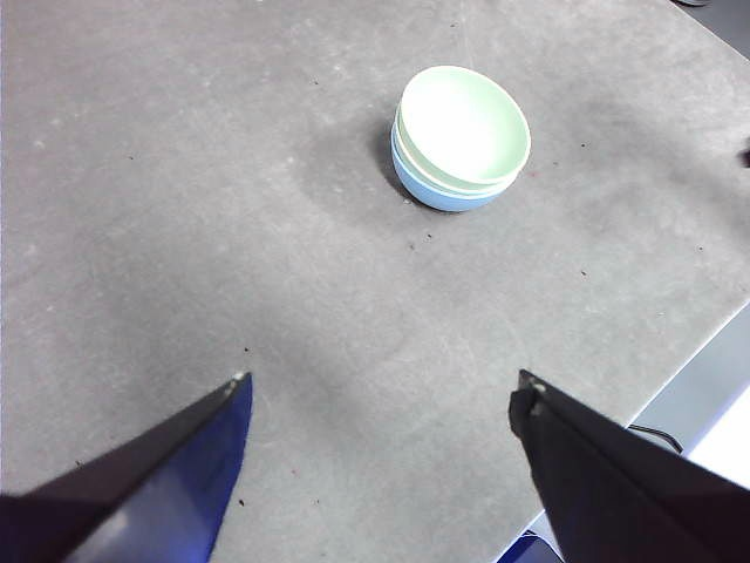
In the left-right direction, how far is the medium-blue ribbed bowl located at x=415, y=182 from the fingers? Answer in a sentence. The lateral move that lines the hand up with the medium-blue ribbed bowl is 3 centimeters right.
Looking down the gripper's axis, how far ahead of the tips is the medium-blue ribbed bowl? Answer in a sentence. The forward distance from the fingertips along the gripper's pointing direction to the medium-blue ribbed bowl is 43 centimeters.
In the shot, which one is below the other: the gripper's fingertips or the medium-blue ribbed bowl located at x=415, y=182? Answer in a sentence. The gripper's fingertips appear below the medium-blue ribbed bowl located at x=415, y=182 in the shot.
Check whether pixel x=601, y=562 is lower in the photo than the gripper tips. Yes.
